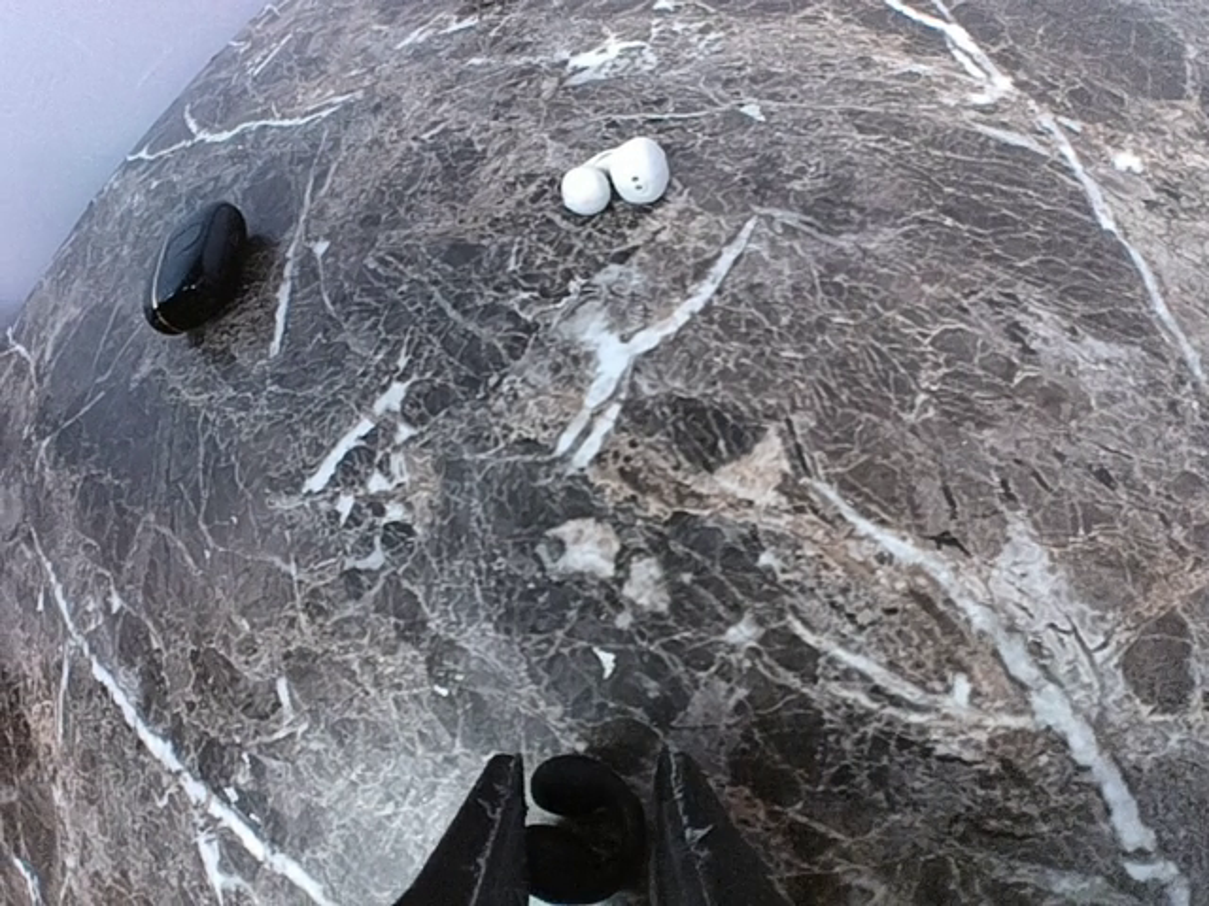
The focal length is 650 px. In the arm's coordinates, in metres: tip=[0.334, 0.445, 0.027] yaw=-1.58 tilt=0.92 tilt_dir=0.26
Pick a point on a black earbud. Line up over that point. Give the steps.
Black earbud: at (586, 857)
Where the gripper would land: (605, 779)
Gap right in the image: about -0.003 m
Gap up in the image: about -0.014 m
Image right, in the arm's axes = (cos(yaw), sin(yaw)) = (cos(-1.58), sin(-1.58)) = (-0.009, -1.000)
Image up, in the arm's axes = (-sin(yaw), cos(yaw)) = (1.000, -0.009)
Move = gap right * image right + gap up * image up = -0.003 * (-0.009, -1.000) + (-0.014) * (1.000, -0.009) = (-0.014, 0.003) m
New position = tip + move = (0.334, 0.445) + (-0.014, 0.003) = (0.320, 0.448) m
Length of the move = sqrt((-0.014)^2 + 0.003^2) = 0.014 m
Lined up already (within 0.02 m)? 0.014 < 0.02, so yes
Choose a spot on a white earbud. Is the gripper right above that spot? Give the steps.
White earbud: at (586, 184)
Where the gripper would land: (605, 779)
Gap right in the image: about 0.000 m
Gap up in the image: about 0.130 m
Image right, in the arm's axes = (cos(yaw), sin(yaw)) = (cos(-1.58), sin(-1.58)) = (-0.009, -1.000)
Image up, in the arm's axes = (-sin(yaw), cos(yaw)) = (1.000, -0.009)
Move = gap right * image right + gap up * image up = 0.000 * (-0.009, -1.000) + 0.130 * (1.000, -0.009) = (0.130, -0.001) m
New position = tip + move = (0.334, 0.445) + (0.130, -0.001) = (0.464, 0.444) m
Length of the move = sqrt(0.130^2 + (-0.001)^2) = 0.130 m
Lined up (within 0.02 m)? 0.130 >= 0.02, so no
